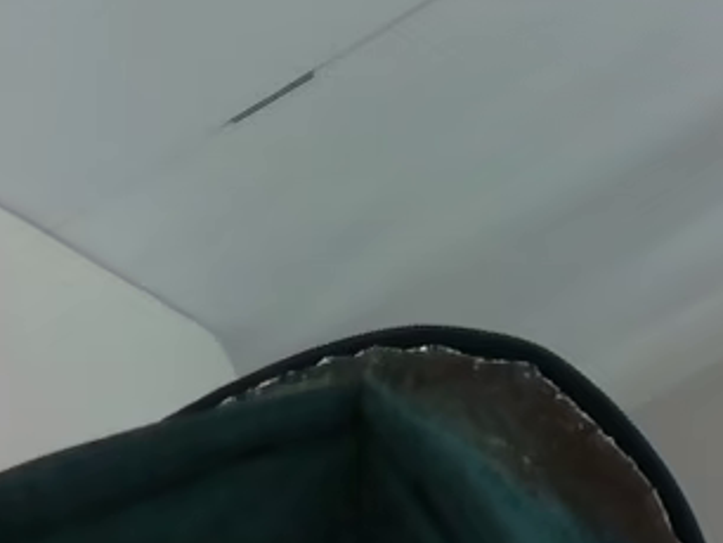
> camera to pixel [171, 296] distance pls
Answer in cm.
78.6
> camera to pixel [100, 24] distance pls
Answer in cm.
53.7
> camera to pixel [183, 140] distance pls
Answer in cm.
64.3
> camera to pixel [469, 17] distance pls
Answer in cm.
66.2
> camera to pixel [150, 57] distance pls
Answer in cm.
57.1
